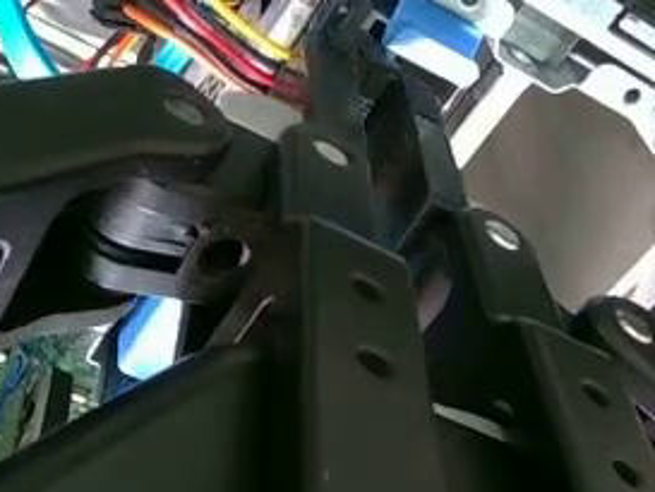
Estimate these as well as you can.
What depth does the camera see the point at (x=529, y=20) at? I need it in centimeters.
About 15.9 cm.

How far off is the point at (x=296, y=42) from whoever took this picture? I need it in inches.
About 6.6 in.

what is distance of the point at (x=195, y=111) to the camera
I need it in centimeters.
About 11.2 cm.

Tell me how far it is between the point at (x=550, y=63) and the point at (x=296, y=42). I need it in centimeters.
About 4.5 cm.

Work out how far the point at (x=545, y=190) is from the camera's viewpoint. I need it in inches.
About 10.3 in.

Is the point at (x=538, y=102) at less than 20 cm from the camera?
No.

